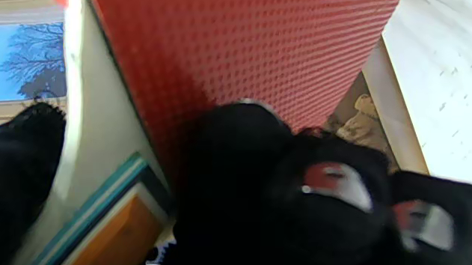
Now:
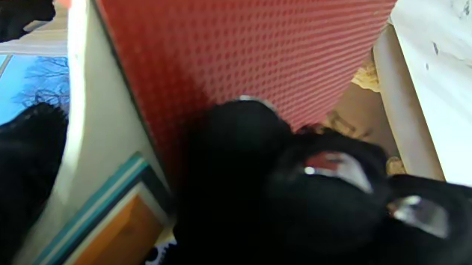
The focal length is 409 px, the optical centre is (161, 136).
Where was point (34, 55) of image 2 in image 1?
[15, 24]
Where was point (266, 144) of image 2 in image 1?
on the gripper
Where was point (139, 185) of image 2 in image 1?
on the gripper
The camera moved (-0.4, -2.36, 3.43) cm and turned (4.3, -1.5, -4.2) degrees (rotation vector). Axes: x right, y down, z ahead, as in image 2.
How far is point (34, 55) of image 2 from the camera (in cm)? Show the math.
In image 1: (15, 24)
Lens distortion: small
Corrected for the turn = (15, 24) rotated by (-4.3, 1.5, 4.2) degrees = (37, 48)
Shift in y = 48 - 55 = -7 px, too small to triangulate
Depth ≈ 84.2 cm
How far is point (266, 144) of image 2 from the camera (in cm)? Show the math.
In image 1: it moves with the camera, so can't triangulate
Depth ≈ 8.1 cm
